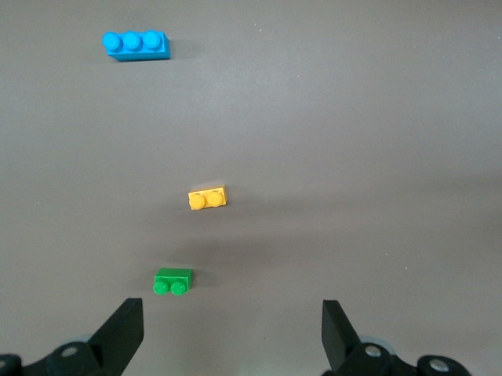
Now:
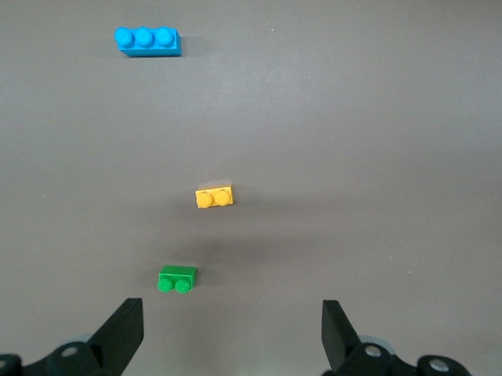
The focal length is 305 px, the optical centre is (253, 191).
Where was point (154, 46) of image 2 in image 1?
[143, 50]
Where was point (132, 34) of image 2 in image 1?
[120, 38]
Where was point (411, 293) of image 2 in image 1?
[408, 289]
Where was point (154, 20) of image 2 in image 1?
[142, 24]
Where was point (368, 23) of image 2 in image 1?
[355, 20]
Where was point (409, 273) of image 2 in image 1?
[406, 270]
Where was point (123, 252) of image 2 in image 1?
[119, 256]
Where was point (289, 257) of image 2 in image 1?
[284, 256]
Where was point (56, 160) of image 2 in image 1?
[49, 166]
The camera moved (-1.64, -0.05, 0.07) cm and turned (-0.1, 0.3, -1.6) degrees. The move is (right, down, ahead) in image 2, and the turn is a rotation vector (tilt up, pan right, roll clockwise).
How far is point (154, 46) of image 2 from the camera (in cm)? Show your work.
Same point in image 1: (143, 50)
Lens distortion: small
With the camera's turn undone = (143, 50) rotated by (0.1, -0.3, 1.6) degrees = (145, 46)
Parallax in x = 145 - 154 = -9 px, too small to triangulate
Estimated depth ≈ 48.7 cm
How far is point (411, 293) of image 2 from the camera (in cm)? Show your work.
Same point in image 1: (408, 289)
Lens distortion: small
With the camera's turn undone = (408, 289) rotated by (0.1, -0.3, 1.6) degrees = (403, 292)
Parallax in x = 403 - 411 = -8 px, too small to triangulate
Estimated depth ≈ 62.3 cm
